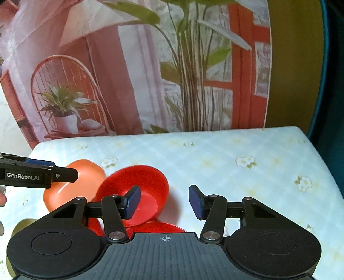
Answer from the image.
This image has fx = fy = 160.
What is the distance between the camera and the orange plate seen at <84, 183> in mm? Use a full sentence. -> The camera sees the orange plate seen at <84, 183> at a depth of 326 millimeters.
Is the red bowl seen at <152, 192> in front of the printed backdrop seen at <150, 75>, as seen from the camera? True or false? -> True
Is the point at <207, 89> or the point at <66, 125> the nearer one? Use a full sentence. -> The nearer to the camera, of the point at <207, 89> and the point at <66, 125>, is the point at <207, 89>.
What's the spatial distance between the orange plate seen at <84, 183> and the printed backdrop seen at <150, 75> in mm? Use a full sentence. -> distance from the orange plate seen at <84, 183> to the printed backdrop seen at <150, 75> is roughly 329 millimeters
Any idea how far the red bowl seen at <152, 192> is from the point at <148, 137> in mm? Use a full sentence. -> In the real scene, the red bowl seen at <152, 192> and the point at <148, 137> are separated by 204 millimeters, point to point.
